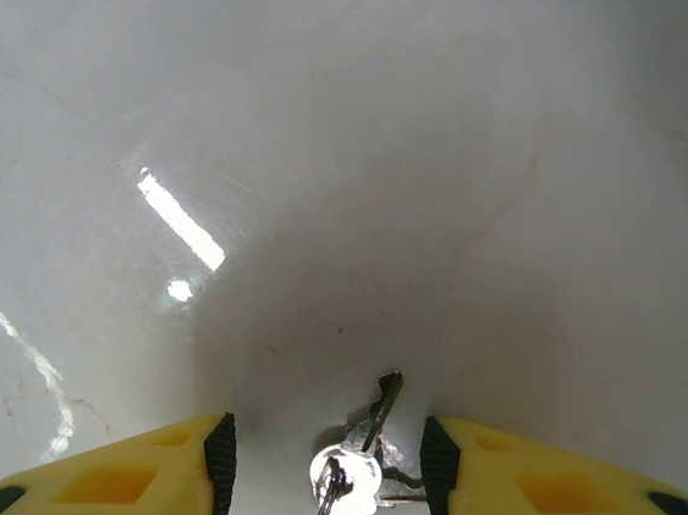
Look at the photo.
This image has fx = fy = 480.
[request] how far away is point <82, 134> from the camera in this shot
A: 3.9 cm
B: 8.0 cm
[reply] B
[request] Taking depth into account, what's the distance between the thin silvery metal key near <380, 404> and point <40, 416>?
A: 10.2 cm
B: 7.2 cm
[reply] B
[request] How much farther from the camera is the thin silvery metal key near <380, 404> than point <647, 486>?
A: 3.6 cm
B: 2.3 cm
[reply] B
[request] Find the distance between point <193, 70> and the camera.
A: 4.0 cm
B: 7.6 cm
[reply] B
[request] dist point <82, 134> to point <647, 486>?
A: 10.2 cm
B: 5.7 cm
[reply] A
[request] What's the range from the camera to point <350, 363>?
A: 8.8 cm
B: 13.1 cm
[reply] A
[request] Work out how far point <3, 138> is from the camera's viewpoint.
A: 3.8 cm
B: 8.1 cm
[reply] B
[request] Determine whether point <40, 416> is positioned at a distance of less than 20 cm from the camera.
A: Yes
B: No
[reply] A
